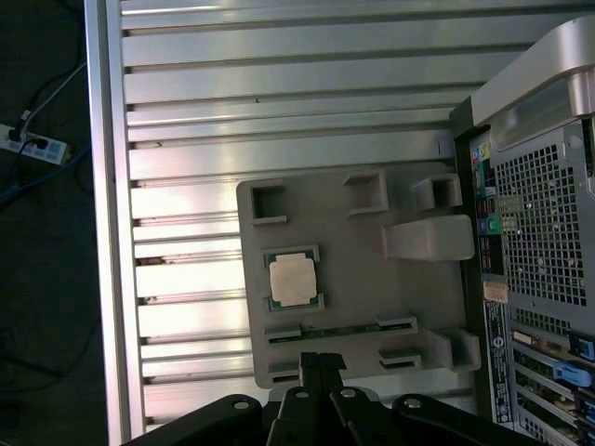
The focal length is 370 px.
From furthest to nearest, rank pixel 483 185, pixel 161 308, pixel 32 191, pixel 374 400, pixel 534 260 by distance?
pixel 32 191
pixel 161 308
pixel 483 185
pixel 534 260
pixel 374 400

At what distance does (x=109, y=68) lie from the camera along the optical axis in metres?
0.38

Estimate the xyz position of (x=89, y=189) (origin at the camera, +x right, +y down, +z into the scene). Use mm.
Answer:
(-645, -123, 1144)

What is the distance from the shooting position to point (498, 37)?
0.38 meters

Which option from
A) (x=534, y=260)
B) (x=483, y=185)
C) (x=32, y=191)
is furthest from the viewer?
(x=32, y=191)

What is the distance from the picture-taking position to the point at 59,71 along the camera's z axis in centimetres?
116.4

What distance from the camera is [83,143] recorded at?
115.7 cm

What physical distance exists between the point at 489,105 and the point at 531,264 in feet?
0.43

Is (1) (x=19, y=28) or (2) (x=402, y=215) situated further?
(1) (x=19, y=28)

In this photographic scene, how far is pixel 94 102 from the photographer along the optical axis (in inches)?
14.54

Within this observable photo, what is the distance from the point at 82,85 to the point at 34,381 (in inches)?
37.13

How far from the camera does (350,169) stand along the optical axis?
0.38 metres

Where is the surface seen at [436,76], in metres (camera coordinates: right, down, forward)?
(0.146, -0.158, 0.380)

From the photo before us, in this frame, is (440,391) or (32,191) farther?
(32,191)

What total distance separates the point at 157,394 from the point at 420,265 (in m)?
0.29

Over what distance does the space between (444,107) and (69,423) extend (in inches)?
53.32

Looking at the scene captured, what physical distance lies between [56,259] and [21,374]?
372 millimetres

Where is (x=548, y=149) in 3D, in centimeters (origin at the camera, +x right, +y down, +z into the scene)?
(17.9, -5.6, 25.9)

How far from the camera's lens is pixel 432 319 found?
0.36 meters

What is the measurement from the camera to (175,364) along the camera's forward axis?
1.192 feet

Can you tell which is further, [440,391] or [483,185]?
[440,391]

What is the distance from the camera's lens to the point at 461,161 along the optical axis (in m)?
0.36

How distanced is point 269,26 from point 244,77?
0.197 ft
